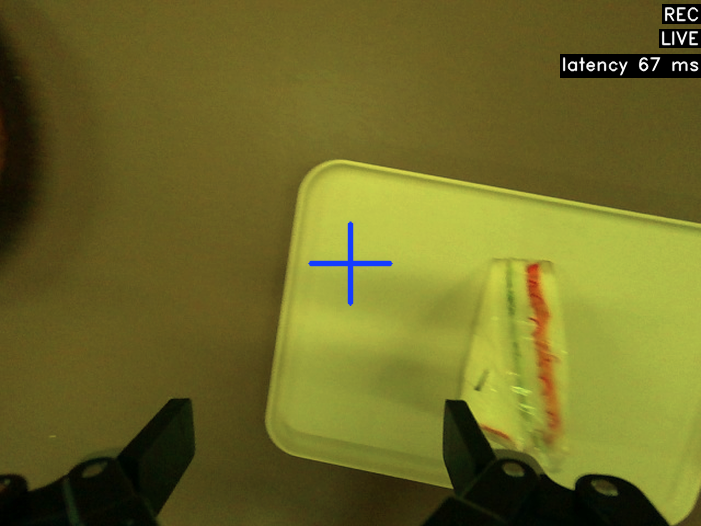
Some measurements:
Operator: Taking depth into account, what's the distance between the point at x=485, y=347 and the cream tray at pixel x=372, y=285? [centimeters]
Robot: 10.7
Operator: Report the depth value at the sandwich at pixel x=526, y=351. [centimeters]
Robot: 32.5
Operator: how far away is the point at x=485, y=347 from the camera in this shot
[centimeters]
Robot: 35.3
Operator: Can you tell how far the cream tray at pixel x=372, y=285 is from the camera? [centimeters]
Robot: 36.4
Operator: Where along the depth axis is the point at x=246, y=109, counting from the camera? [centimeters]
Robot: 34.9
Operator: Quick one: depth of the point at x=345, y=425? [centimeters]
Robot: 38.9
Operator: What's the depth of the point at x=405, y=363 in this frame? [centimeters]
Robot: 37.4
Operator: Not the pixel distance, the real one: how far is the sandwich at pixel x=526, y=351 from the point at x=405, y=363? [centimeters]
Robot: 10.1
